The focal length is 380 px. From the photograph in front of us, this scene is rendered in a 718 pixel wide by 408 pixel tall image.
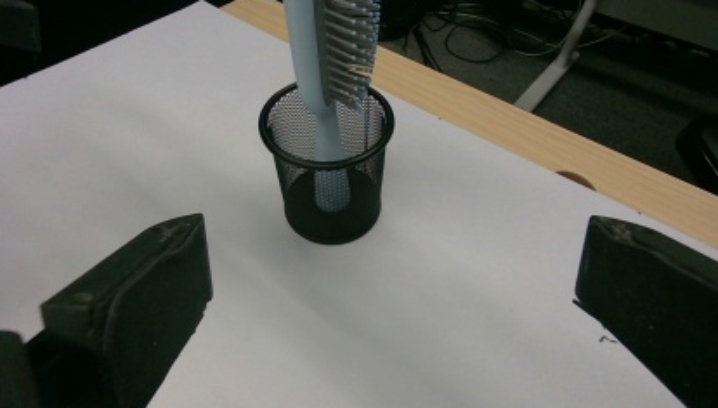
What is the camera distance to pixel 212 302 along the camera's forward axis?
0.903 feet

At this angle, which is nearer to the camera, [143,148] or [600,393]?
[600,393]

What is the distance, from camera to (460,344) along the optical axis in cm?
26.1

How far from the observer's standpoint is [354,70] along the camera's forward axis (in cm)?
19.3

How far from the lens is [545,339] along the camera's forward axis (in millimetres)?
263

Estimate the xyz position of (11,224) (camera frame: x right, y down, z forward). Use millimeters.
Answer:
(-289, 17, 311)

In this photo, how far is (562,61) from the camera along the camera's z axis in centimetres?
146.0

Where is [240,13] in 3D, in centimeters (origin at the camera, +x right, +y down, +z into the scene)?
(-17.8, -28.6, 56.0)

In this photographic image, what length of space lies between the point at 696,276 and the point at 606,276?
0.055 feet

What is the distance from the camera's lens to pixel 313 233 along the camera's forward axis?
0.975 feet

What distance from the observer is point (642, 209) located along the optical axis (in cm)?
35.3

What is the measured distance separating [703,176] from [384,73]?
0.663 m

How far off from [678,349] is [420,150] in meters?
0.313

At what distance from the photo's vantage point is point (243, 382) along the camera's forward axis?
0.244 meters

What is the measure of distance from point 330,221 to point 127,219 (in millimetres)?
178

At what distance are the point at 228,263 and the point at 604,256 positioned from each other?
26.8cm

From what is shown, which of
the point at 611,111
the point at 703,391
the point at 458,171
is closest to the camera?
the point at 703,391

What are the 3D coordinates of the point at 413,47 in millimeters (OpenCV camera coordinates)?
(233, -668, 1605)

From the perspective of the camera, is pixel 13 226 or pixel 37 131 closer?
pixel 13 226

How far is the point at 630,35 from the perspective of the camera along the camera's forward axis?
161.9 cm

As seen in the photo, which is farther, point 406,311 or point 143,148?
point 143,148

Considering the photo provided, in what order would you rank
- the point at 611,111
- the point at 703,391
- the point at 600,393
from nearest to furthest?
the point at 703,391, the point at 600,393, the point at 611,111

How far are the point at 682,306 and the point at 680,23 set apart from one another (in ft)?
5.312
